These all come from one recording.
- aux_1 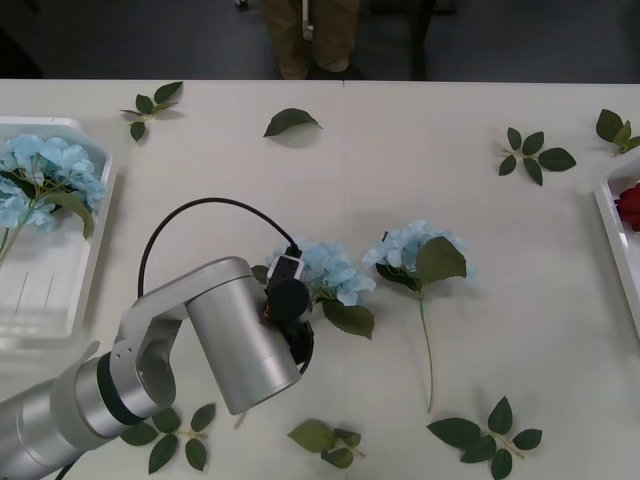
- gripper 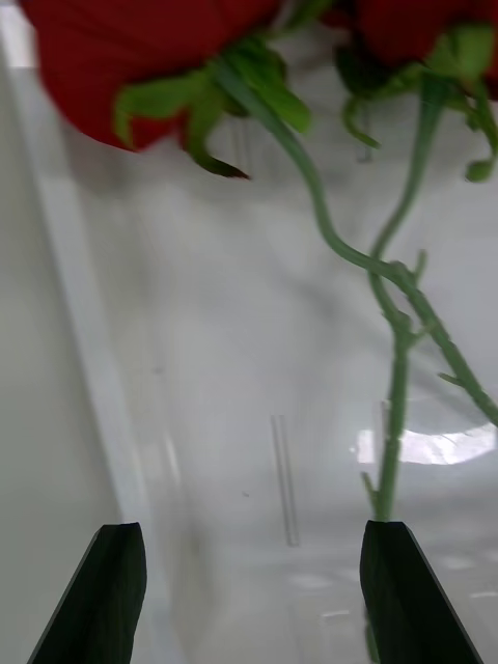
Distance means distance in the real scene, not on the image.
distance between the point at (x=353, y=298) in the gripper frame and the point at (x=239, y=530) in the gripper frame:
13 cm
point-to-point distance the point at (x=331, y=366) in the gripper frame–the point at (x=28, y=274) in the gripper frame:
14 cm
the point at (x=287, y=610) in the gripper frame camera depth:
21 cm
